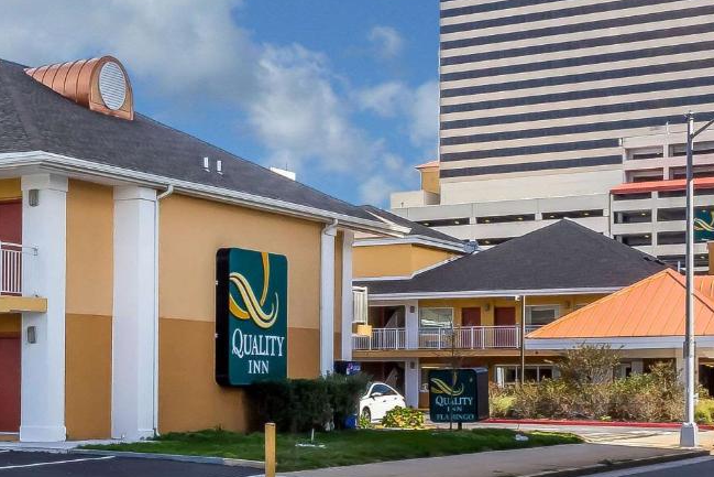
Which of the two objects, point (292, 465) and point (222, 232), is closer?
point (292, 465)

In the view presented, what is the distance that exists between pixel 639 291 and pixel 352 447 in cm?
2721

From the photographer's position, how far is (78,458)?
2221 centimetres

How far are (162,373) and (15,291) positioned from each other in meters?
3.94

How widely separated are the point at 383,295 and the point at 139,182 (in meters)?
30.3

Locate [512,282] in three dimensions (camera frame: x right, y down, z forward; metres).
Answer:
(6.54, 1.87, 54.85)

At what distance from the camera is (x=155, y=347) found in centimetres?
2764

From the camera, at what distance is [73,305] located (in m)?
26.5

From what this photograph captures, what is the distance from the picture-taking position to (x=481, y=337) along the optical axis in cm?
5535

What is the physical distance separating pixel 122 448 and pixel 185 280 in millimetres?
5885

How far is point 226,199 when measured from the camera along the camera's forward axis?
98.3 feet

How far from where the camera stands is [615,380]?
46.0m

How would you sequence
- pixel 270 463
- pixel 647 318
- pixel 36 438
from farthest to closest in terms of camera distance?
pixel 647 318
pixel 36 438
pixel 270 463

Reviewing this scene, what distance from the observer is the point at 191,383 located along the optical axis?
28.9 m

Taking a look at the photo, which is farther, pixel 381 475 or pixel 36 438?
pixel 36 438

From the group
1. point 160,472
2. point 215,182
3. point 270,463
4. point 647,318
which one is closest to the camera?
point 270,463

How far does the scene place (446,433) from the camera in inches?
1157

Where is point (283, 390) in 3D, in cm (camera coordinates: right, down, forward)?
(-172, 354, 2992)

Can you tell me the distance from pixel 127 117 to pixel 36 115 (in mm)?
4739

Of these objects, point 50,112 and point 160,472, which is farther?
point 50,112

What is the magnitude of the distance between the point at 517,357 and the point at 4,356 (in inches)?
1307

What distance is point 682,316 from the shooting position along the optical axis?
46.6 meters

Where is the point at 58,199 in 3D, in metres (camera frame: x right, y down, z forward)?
(-6.08, -0.79, 26.10)
